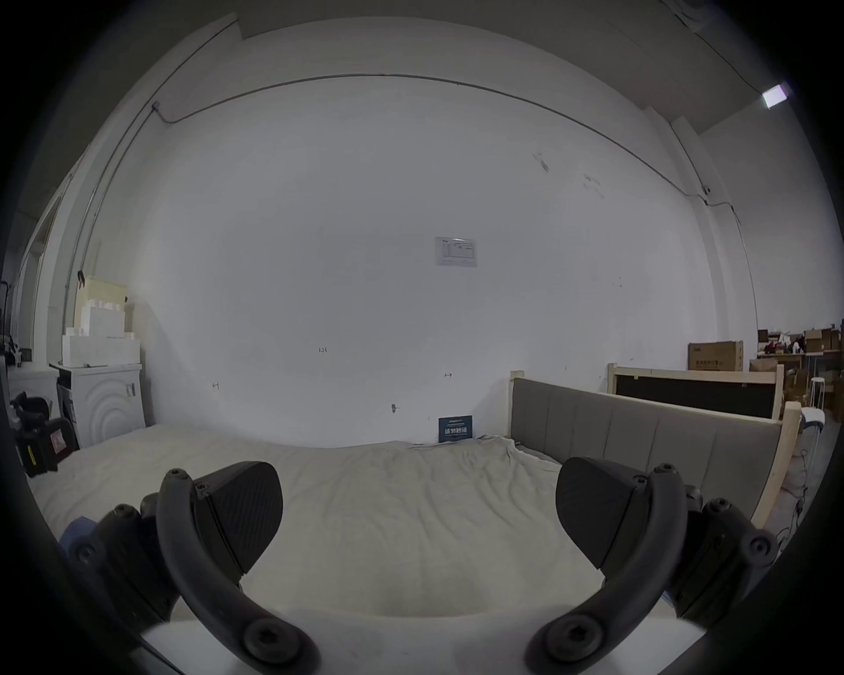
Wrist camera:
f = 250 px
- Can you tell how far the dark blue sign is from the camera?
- Somewhere near 1.22 m.
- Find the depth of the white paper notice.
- 1.27 m from the camera.
